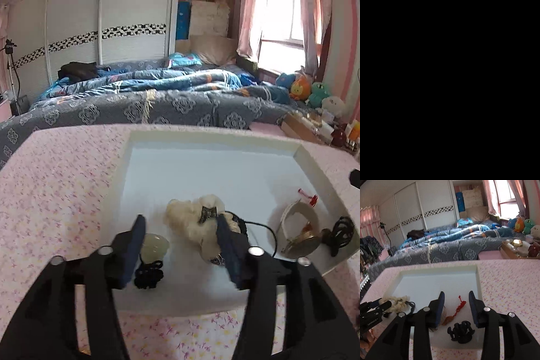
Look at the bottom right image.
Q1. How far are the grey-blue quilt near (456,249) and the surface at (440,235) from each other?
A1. 88 cm

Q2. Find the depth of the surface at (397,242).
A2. 277 cm

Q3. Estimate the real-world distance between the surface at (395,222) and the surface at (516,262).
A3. 348 cm

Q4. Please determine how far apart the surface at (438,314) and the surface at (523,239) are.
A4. 83 cm

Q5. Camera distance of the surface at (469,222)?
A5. 182 cm

